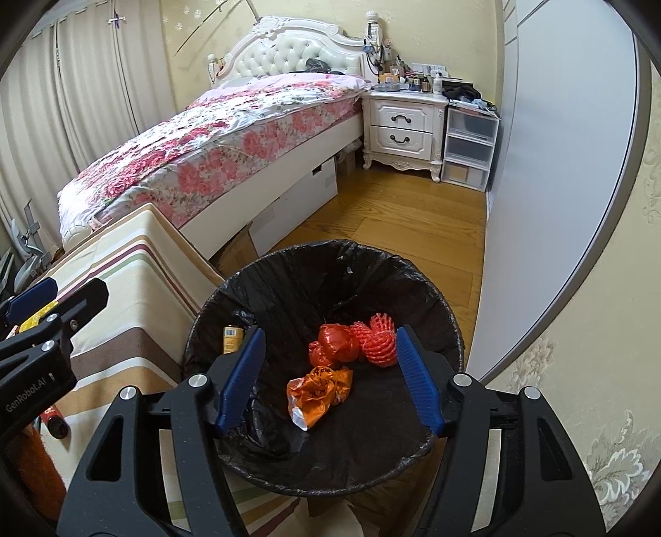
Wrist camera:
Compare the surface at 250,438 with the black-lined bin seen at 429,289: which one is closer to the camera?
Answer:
the surface at 250,438
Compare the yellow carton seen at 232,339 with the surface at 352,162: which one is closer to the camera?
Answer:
the yellow carton seen at 232,339
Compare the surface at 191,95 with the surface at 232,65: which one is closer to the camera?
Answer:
the surface at 232,65
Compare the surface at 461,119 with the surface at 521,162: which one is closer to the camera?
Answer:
the surface at 521,162
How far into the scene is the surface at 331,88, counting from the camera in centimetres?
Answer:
112.0 centimetres
